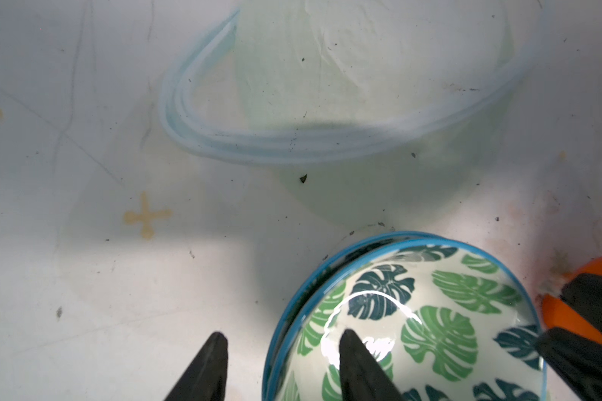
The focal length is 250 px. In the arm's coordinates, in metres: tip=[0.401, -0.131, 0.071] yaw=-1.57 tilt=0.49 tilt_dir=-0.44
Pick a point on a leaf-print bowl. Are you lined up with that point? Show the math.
Leaf-print bowl: at (438, 309)
Going straight down, the gripper lands at: (263, 274)
Offset right in the image: about 0.093 m
Offset up in the image: about -0.014 m
Image right, in the arm's axes = (cos(yaw), sin(yaw)) = (cos(-1.57), sin(-1.57)) = (0.001, -1.000)
Image up, in the arm's axes = (-sin(yaw), cos(yaw)) = (1.000, 0.001)
Move = offset right * image right + offset up * image up = 0.093 * (0.001, -1.000) + (-0.014) * (1.000, 0.001) = (-0.014, -0.093) m
New position = tip + move = (0.401, -0.131) + (-0.014, -0.093) = (0.387, -0.224) m
Length of the move = sqrt((-0.014)^2 + (-0.093)^2) = 0.094 m
Lined up (within 0.02 m)? 0.094 >= 0.02, so no
